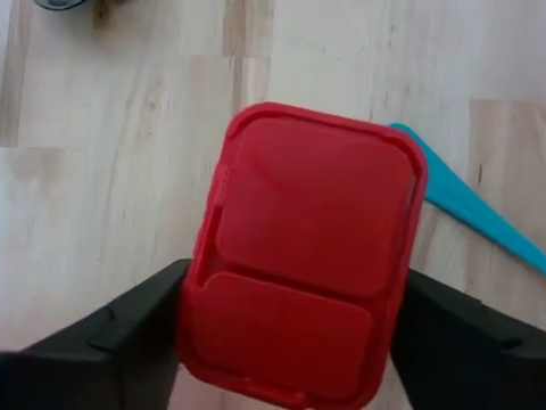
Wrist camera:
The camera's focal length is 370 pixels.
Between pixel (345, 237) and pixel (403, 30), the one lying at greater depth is pixel (403, 30).
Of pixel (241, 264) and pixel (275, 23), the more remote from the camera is pixel (275, 23).
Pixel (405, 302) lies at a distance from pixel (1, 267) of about 17.6 cm.
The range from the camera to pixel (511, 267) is 15.9 cm.
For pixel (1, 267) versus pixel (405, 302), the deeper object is pixel (1, 267).
